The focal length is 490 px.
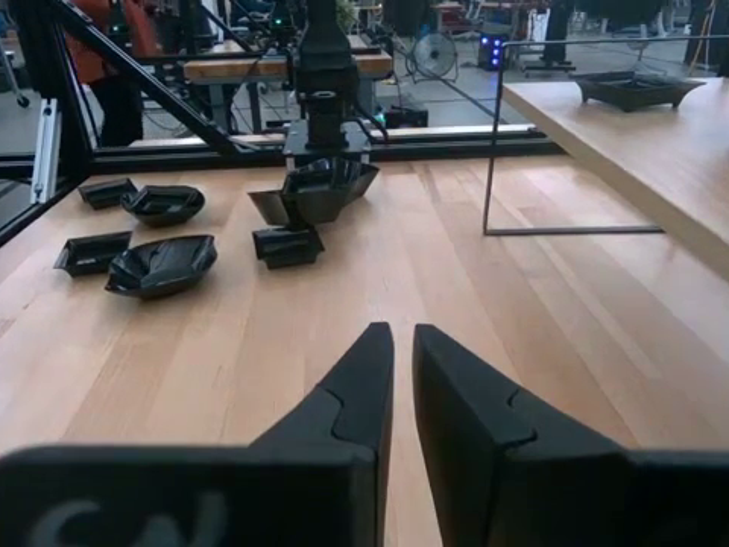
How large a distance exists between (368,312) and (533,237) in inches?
8.41

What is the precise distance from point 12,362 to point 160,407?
5.38 inches

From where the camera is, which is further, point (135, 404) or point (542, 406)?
point (135, 404)

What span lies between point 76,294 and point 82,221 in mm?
183

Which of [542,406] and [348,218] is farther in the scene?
[348,218]

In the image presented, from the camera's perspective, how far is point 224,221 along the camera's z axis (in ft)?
1.841

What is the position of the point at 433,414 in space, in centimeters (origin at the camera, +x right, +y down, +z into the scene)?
(1.2, 2.5, 8.9)

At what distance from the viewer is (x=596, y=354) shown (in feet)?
1.137

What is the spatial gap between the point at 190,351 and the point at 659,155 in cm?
31.3

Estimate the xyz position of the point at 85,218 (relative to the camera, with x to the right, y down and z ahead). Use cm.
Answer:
(-33.4, -6.6, 58.3)

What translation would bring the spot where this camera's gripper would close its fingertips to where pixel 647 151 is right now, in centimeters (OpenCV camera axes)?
(14.0, -8.3, 15.2)

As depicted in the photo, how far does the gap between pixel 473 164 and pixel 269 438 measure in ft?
2.280

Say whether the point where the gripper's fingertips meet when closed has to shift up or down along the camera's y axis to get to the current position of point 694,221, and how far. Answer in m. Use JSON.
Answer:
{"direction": "up", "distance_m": 0.039}

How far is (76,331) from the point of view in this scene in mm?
381

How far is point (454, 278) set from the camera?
0.437m

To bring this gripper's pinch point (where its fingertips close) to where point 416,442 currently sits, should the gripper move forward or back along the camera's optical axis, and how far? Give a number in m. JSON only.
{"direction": "forward", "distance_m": 0.173}

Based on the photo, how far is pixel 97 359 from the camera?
1.140ft

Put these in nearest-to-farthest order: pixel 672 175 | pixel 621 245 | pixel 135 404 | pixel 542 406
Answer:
pixel 542 406 < pixel 672 175 < pixel 135 404 < pixel 621 245

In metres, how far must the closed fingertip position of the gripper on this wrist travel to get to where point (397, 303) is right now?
0.297

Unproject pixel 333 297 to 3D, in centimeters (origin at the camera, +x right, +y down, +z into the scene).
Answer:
(-2.6, 2.0, 41.6)

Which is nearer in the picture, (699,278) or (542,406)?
(542,406)

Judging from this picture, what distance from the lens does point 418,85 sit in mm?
3434

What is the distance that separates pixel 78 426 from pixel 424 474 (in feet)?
0.680

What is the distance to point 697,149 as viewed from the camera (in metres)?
0.261

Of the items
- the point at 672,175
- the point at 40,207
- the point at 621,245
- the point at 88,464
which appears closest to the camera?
the point at 88,464

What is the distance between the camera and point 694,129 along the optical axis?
11.42 inches

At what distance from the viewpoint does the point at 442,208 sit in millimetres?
574
